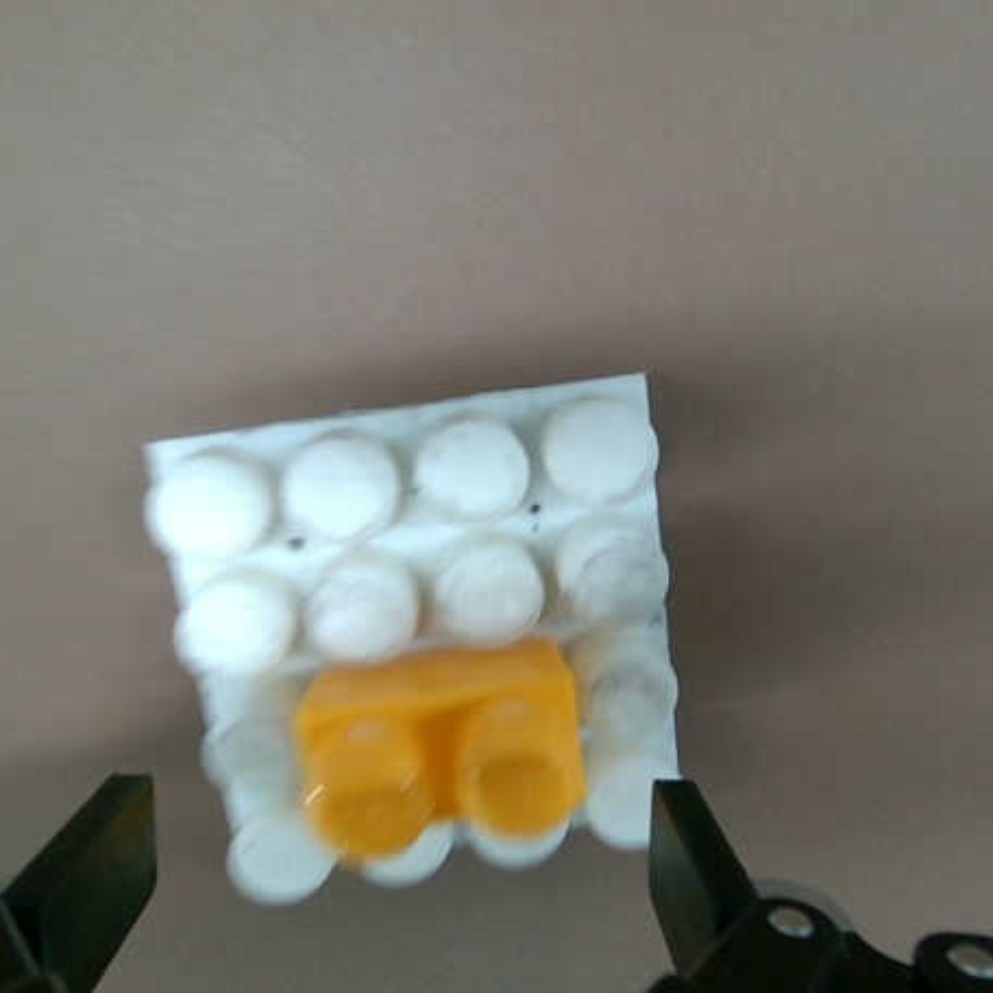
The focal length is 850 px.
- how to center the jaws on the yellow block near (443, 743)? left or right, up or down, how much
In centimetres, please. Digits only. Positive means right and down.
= [+0.7, -0.2]
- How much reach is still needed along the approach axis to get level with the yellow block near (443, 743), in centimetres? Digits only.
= 2.2
